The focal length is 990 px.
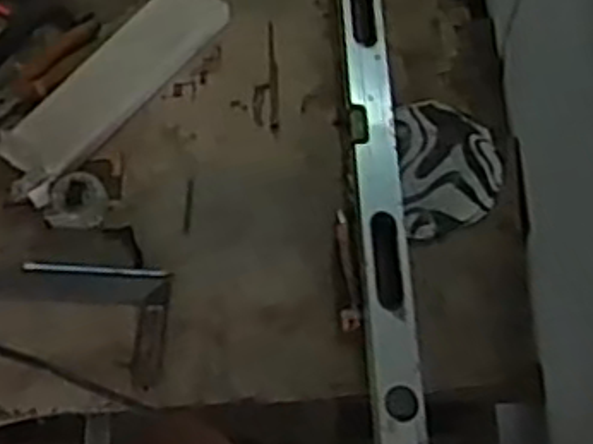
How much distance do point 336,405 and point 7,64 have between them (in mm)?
573

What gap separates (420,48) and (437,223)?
8.64 inches

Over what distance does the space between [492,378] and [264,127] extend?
1.284 ft

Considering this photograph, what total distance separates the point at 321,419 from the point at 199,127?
365 mm

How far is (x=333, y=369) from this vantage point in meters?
1.071

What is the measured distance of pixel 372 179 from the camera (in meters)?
1.124

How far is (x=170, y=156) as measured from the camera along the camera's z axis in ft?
3.783

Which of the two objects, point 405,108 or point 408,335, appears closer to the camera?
point 408,335

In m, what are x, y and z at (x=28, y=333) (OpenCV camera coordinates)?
(-0.297, 0.122, 1.119)

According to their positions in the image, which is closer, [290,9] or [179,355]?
[179,355]

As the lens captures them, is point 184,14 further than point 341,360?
Yes

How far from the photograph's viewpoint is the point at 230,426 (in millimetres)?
1073

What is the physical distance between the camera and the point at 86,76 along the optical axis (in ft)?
3.821

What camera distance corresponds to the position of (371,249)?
1087mm

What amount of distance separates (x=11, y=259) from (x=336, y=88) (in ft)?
1.384

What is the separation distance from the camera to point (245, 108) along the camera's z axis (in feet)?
3.908

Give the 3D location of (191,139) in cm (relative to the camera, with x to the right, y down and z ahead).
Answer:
(-12.4, -9.7, 116.7)

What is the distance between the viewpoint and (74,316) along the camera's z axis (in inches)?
43.65

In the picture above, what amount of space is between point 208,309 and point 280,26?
385 millimetres

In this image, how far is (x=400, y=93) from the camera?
121.1 cm

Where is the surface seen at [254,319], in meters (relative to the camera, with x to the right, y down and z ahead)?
(-0.045, 0.105, 1.079)
